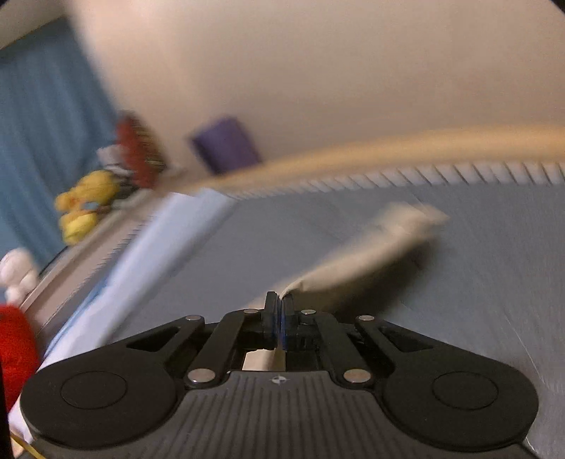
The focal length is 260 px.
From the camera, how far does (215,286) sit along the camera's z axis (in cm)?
42.0

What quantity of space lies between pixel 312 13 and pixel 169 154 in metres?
0.849

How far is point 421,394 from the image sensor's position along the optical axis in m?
0.046

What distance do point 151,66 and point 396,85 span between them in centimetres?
111.1

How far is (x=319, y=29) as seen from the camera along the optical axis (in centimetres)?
60.6

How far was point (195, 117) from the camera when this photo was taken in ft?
3.675

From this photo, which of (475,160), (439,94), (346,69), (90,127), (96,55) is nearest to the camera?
(475,160)

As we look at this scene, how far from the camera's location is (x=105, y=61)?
0.928m

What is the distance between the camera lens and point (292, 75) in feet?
2.486

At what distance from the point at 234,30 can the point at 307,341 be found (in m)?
1.046

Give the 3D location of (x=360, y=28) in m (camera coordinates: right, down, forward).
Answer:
(0.216, -0.573, 0.530)

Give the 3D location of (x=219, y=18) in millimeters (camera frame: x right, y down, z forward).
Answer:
(-233, -834, 729)

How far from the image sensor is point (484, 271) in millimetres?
198

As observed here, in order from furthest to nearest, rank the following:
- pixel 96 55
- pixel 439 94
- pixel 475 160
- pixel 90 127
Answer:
pixel 90 127 → pixel 96 55 → pixel 439 94 → pixel 475 160

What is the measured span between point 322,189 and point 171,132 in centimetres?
91.0

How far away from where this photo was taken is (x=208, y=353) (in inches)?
2.62

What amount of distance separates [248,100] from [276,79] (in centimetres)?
16.1

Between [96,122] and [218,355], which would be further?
[96,122]

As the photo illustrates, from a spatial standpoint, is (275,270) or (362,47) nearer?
(275,270)

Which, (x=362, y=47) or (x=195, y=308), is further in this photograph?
(x=362, y=47)

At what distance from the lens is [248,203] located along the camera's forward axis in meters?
0.650

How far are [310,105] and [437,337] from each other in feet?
2.644

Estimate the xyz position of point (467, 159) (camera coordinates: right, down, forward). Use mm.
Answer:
(294, -124, 328)
